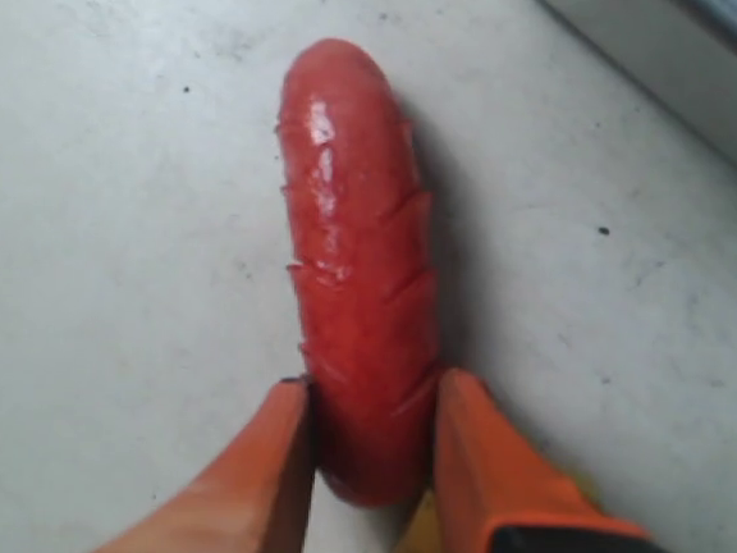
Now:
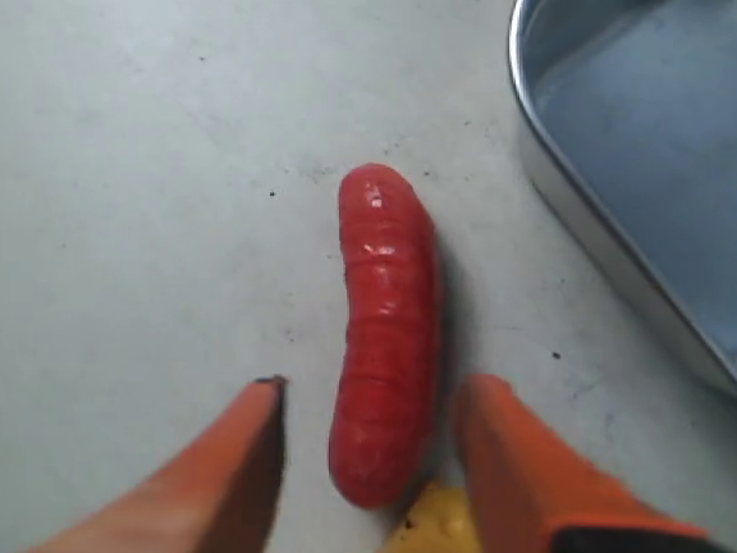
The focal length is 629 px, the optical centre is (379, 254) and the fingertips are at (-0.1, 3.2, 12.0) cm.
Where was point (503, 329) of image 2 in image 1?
[522, 209]
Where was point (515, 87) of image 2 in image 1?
out of view
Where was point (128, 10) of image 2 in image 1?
out of view
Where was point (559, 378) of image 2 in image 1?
[613, 260]
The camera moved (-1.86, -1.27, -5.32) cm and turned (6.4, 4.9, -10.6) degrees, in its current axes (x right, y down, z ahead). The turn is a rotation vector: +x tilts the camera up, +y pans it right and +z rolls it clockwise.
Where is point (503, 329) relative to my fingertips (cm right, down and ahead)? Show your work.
Same point in image 1: (522, 209)
Lens distortion: small
Without the rotation = (522, 209) rotated by (-6.4, -4.9, 10.6) degrees = (466, 301)
Disparity in x = 466 - 503 = -37 px
Pixels from centre = 466 - 379 = 87 px
Depth = (focal length × move right - pixels from centre × move ahead) / disparity = (629 × (-1.86) - 87 × (-5.32)) / (-37) = (-1169.94 - (-462.84)) / (-37) = -707.1 / (-37) = 19.1 cm
Right of the camera = (x - centre x) × depth / focal length = (503 - 379) × 19.1 / 629 = 3.8 cm
Down from the camera = (y - centre y) × depth / focal length = (329 - 254) × 19.1 / 629 = 2.3 cm
Offset = (right, down, depth) - fingertips = (3.8, 2.3, 19.1) - (-0.1, 3.2, 12.0) = (3.9, -0.9, 7.1) cm
If I closed now, would that point be between the fingertips? no
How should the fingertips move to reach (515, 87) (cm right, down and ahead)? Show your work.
Same point in image 1: out of view, so can't triangulate
Depth ≈ 14.1 cm
Right of the camera = (x - centre x) × depth / focal length = (515 - 379) × 14.1 / 629 = 3.0 cm
Down from the camera = (y - centre y) × depth / focal length = (87 - 254) × 14.1 / 629 = -3.7 cm
Offset = (right, down, depth) - fingertips = (3.0, -3.7, 14.1) - (-0.1, 3.2, 12.0) = (3.1, -6.9, 2.1) cm
If I closed now, would that point be between the fingertips? no
